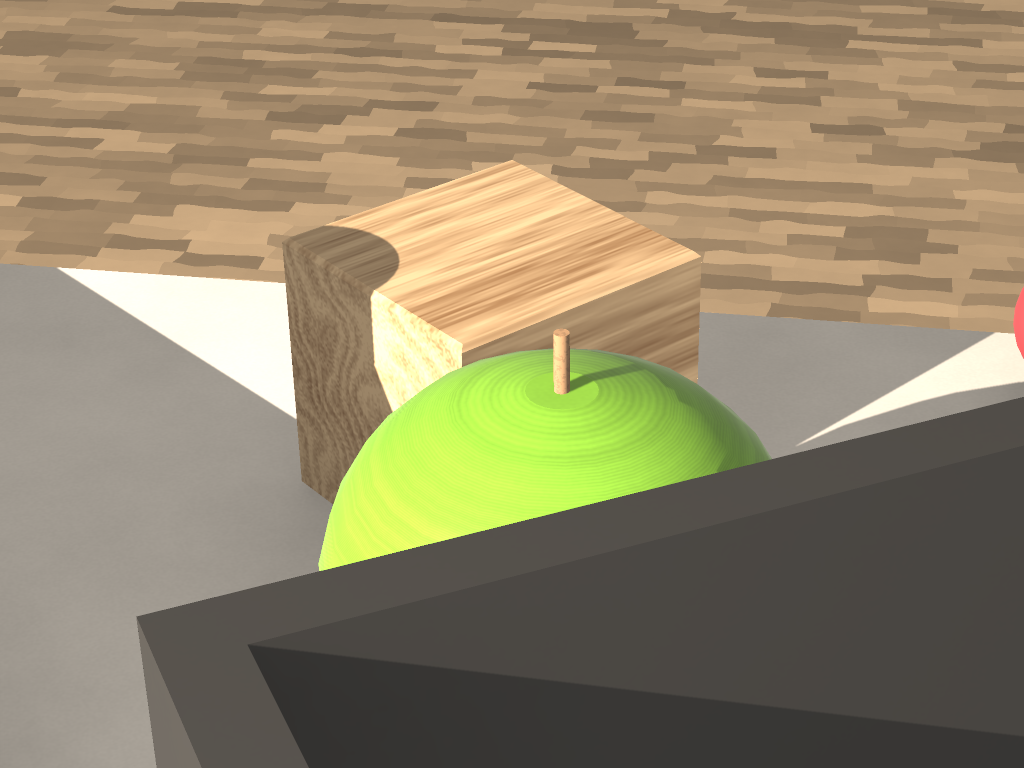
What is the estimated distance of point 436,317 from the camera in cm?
38.1

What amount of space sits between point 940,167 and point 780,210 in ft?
0.69

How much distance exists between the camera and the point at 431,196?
42.4 cm

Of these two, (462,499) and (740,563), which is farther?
(462,499)

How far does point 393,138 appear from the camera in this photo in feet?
7.83

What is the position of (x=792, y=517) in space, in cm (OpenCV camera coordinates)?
(2.9, 1.4, 21.5)

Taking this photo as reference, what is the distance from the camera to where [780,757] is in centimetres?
23.1

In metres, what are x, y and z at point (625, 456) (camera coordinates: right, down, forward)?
(0.017, 0.011, 0.315)

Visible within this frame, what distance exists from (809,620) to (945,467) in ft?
0.07

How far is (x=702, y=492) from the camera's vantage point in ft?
0.71

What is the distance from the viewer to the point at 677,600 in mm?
214

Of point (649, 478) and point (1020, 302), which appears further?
point (1020, 302)

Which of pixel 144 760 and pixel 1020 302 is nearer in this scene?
pixel 144 760

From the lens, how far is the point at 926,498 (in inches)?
8.72

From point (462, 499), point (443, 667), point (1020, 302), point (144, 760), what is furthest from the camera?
point (1020, 302)

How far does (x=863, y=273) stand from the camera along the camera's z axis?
2083 mm

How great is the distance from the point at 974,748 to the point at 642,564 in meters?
0.06

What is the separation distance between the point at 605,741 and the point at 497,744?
0.041 ft

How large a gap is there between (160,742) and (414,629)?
0.03 meters

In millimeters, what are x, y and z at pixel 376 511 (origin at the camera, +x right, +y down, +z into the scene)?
(-21, 19, 322)

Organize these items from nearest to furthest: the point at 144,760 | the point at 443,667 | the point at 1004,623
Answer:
the point at 443,667 < the point at 1004,623 < the point at 144,760

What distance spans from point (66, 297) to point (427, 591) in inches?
12.93

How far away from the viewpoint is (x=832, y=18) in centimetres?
268.6
